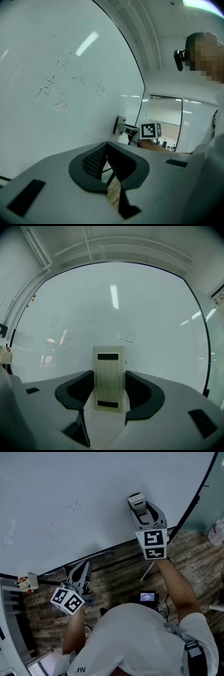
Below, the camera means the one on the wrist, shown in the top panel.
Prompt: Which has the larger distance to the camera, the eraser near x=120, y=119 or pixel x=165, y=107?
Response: pixel x=165, y=107

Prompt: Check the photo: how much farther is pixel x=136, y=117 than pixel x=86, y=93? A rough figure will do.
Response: approx. 18 inches

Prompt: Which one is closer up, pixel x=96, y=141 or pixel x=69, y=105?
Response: pixel x=69, y=105

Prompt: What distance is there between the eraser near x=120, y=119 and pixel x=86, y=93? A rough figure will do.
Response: approx. 9 inches

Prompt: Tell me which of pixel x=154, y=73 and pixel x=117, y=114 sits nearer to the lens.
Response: pixel x=117, y=114

